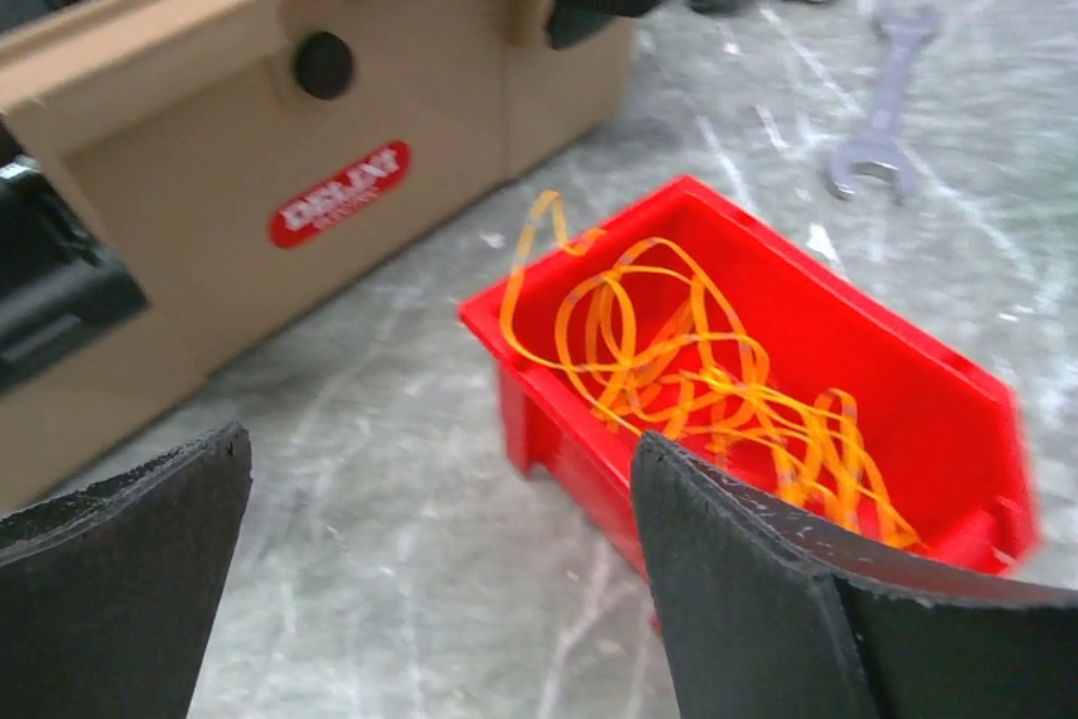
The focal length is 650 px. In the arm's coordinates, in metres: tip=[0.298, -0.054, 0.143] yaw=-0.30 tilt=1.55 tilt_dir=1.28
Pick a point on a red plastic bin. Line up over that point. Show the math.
Red plastic bin: at (938, 405)
Where the gripper would land: (471, 612)
Gap right in the image ≈ 0.161 m
Gap up in the image ≈ 0.047 m
Image right, in the arm's axes = (cos(yaw), sin(yaw)) = (cos(-0.30), sin(-0.30)) = (0.955, -0.296)
Image up, in the arm's axes = (-sin(yaw), cos(yaw)) = (0.296, 0.955)
Move = gap right · image right + gap up · image up = 0.161 · (0.955, -0.296) + 0.047 · (0.296, 0.955) = (0.168, -0.003) m
Goal = tip + move = (0.298, -0.054) + (0.168, -0.003) = (0.466, -0.057) m
Distance to move = √(0.168² + (-0.003)²) = 0.168 m
Lined up to begin with (within 0.02 m)? 0.168 ≥ 0.02, so no
